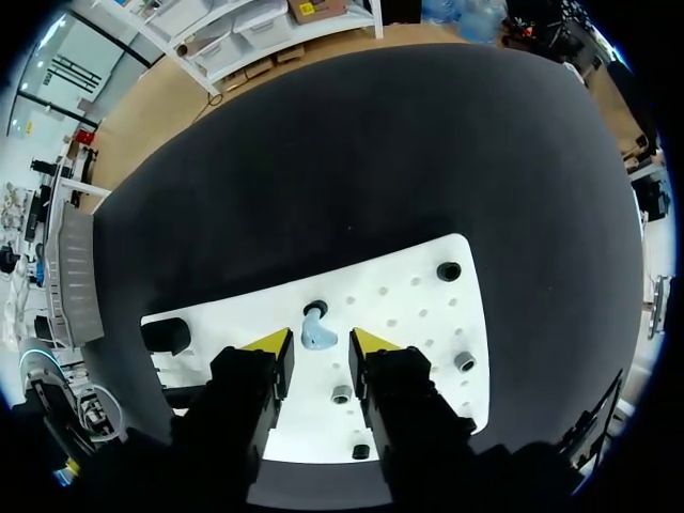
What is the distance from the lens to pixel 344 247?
0.142 metres

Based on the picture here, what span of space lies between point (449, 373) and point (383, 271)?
0.270ft

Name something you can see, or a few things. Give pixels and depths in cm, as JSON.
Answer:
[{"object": "pale blue earbud", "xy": [317, 338], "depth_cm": 10.0}, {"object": "small black peg", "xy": [315, 310], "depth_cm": 12.3}]

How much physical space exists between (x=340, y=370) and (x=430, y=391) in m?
0.076

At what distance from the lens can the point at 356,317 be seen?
0.426ft

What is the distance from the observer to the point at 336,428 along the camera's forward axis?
12.6cm

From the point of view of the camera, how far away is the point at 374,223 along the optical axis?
0.456 ft

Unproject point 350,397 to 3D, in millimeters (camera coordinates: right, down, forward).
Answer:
(13, 92, 119)

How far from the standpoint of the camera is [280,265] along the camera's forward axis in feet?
0.493

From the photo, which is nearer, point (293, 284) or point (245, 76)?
point (293, 284)

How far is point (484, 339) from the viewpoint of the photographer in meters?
0.112

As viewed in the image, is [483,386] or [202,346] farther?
[202,346]

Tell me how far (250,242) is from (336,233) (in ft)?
0.204

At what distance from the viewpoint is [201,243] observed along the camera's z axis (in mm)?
166

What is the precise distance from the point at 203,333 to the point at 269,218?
106mm

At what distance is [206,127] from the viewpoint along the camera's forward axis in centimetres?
17.7

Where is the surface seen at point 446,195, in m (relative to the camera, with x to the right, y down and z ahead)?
(0.076, -0.035, 0.130)
